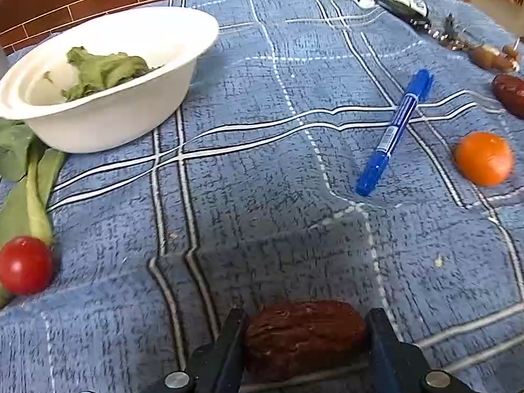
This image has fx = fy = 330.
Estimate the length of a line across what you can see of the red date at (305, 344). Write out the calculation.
Physical span: about 2.6 cm
Endpoints: (295, 301), (312, 372)
Apparent span = sqrt((312 - 295)^2 + (372 - 301)^2) = 73 px
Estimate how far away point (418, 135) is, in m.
0.189
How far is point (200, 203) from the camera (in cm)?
15.4
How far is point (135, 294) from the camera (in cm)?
12.5
